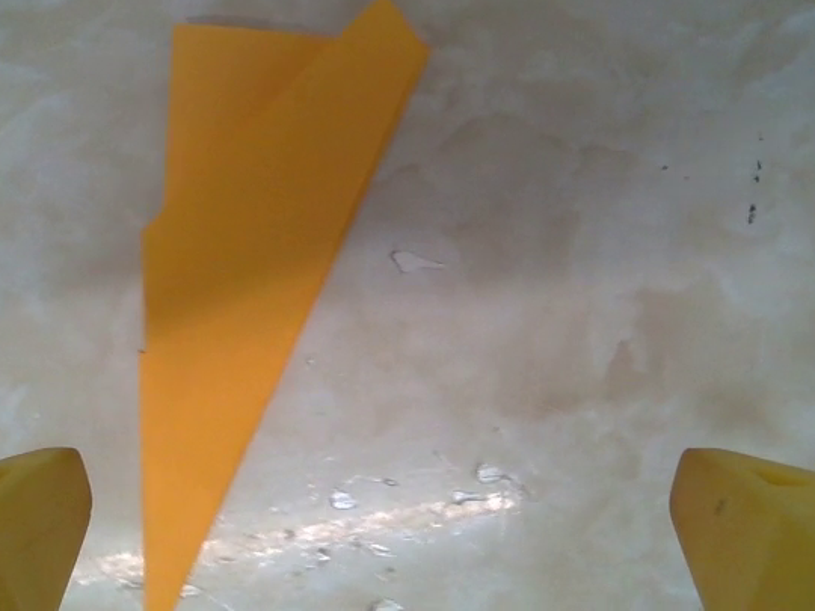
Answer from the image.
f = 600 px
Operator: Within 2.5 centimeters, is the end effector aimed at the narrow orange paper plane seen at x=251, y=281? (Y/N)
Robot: N
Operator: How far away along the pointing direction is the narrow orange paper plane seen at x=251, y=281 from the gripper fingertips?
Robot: 90 millimeters
